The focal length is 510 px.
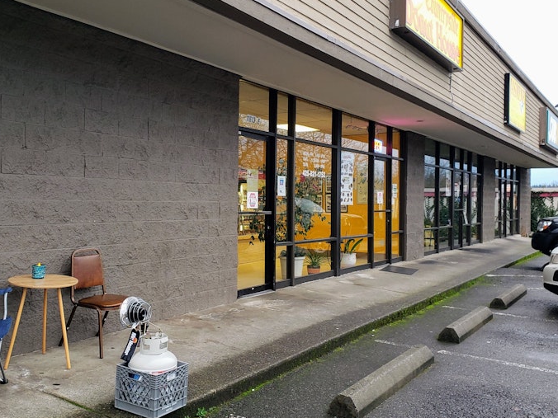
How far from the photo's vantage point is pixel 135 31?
5.24 meters

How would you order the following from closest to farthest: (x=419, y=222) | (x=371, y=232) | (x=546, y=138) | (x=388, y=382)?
1. (x=388, y=382)
2. (x=371, y=232)
3. (x=419, y=222)
4. (x=546, y=138)

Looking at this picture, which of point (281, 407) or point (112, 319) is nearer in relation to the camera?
point (281, 407)

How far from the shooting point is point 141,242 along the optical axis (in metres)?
5.68

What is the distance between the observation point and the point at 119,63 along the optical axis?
17.4ft

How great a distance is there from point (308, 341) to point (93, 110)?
3205 mm

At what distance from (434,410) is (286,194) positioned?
15.4ft

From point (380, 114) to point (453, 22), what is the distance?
2.39m

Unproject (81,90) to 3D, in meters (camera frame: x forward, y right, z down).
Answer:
(4.95, -1.95, -1.17)

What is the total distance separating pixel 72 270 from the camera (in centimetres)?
483

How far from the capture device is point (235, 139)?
7035 mm

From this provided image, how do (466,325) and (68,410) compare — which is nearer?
(68,410)

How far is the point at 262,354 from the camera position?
4.80 m

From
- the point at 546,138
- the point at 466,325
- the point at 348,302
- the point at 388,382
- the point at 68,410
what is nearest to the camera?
the point at 68,410

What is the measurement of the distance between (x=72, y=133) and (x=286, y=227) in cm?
411

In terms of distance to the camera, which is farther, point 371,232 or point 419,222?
point 419,222

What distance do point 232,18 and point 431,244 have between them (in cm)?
1052

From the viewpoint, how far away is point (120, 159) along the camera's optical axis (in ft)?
17.6

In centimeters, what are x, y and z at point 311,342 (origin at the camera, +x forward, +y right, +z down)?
(526, 33, 136)

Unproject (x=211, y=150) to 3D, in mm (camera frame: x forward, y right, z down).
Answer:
(6629, -875, -760)

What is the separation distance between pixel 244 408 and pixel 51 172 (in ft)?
9.05

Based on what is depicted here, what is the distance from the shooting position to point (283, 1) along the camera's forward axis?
5576 mm

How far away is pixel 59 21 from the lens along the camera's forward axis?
473cm
